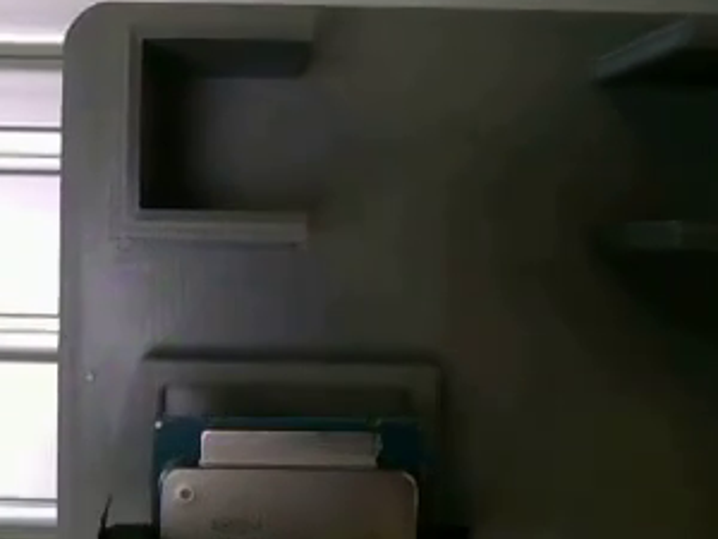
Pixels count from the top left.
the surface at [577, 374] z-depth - 20.3cm
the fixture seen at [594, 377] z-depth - 20.3cm
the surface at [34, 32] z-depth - 19.0cm
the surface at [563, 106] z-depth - 20.0cm
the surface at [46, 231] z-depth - 19.2cm
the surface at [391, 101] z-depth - 19.5cm
